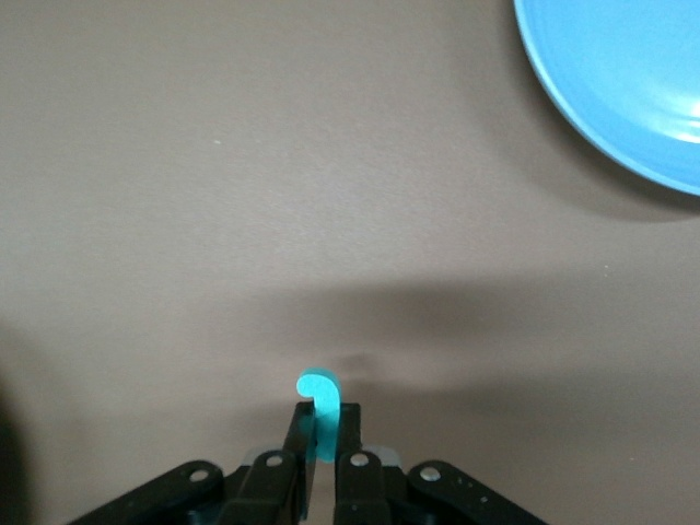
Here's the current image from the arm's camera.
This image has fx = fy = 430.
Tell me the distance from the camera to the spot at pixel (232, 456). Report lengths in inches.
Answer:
About 8.3 inches.
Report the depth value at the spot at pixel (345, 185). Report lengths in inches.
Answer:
Its depth is about 7.9 inches.
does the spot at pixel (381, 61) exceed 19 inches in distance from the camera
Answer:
no
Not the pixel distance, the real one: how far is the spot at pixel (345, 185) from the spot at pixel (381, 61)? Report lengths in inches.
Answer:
Around 2.4 inches, point to point.
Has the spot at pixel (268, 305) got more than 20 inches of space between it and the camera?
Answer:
no
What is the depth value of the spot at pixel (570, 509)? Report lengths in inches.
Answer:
Estimated at 8.0 inches.
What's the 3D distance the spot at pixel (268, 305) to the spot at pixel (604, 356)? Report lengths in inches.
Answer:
Best guess: 6.4 inches.
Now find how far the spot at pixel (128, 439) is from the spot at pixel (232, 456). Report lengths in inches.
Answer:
Best guess: 2.1 inches.
